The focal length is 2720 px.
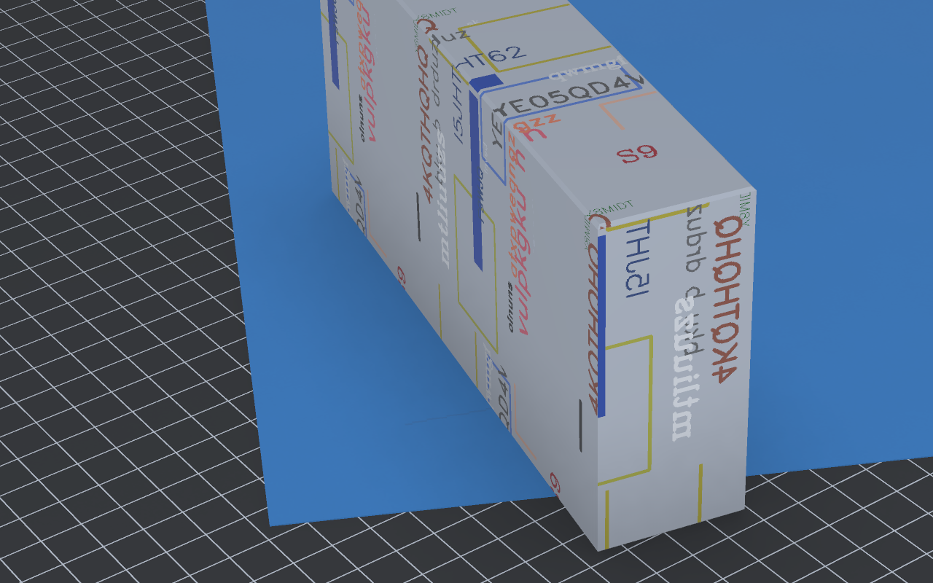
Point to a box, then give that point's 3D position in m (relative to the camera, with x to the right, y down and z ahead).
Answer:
[556,245], at (0.019, -0.010, 0.576)

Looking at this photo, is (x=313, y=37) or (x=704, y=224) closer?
(x=704, y=224)

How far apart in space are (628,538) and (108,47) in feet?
0.907

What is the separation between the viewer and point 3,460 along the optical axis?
633mm

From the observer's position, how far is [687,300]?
0.570m

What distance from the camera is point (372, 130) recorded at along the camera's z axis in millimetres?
680

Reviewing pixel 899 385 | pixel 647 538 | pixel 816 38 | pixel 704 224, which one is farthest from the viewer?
pixel 816 38

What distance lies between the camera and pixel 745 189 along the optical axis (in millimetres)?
562

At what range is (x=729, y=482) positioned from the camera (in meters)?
0.602

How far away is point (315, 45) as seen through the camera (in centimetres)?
79.8

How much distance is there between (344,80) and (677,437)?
0.154 metres

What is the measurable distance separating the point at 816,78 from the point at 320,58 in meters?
0.143

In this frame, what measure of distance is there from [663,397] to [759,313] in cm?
9.9

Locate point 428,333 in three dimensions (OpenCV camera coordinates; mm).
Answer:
(-9, 10, 671)

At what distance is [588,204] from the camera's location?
55.8 cm

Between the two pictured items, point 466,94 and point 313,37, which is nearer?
point 466,94

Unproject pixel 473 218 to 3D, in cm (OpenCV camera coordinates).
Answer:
(0.2, -1.7, 62.3)

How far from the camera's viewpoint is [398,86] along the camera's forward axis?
2.138 ft
